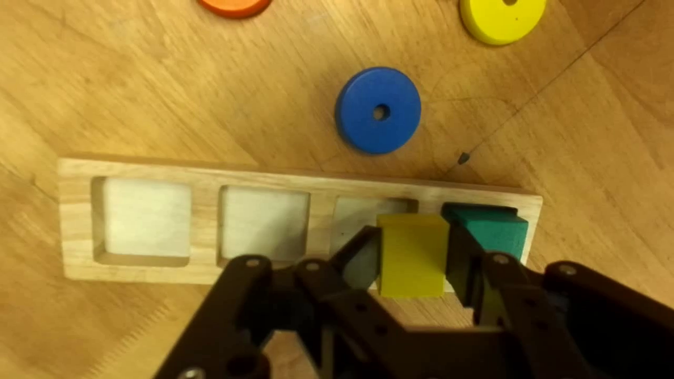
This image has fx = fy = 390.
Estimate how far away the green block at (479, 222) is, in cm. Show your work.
True span ≈ 3.9 cm
Opposite edges: (443, 212), (526, 237)
Span in pixels = √((526 - 443)² + (237 - 212)²) = 87 px
Depth = focal length × true span / span in pixels = 390 × 3.9 / 87 = 17.5 cm
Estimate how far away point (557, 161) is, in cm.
19.8
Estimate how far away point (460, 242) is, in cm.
15.1
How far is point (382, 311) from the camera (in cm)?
9.4
